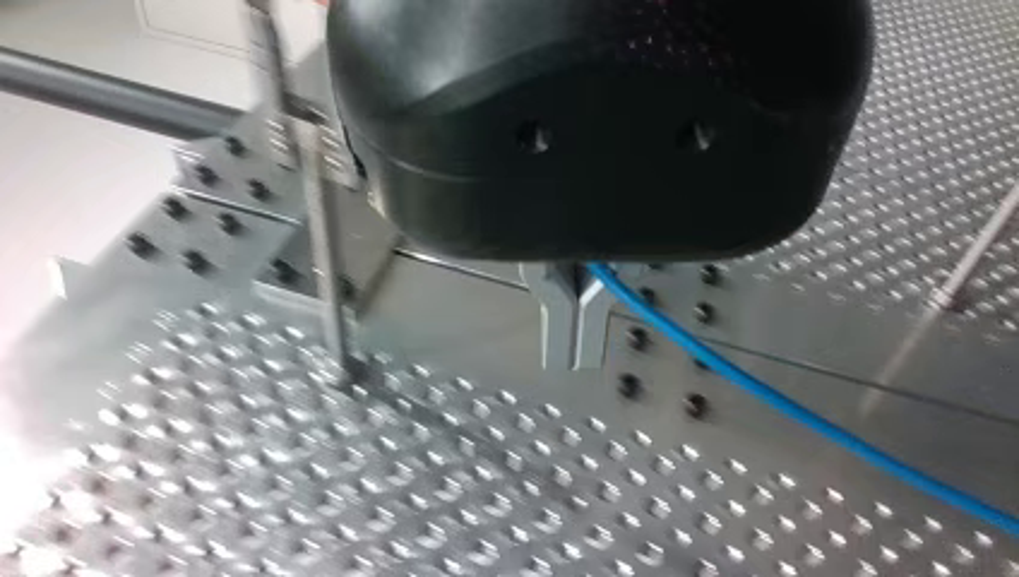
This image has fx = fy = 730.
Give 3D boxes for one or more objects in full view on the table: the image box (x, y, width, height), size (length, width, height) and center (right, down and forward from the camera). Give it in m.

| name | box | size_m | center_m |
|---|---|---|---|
| metal rod | [300, 125, 51, 248] | [0.011, 0.011, 0.119] | [-0.068, -0.003, 0.274] |

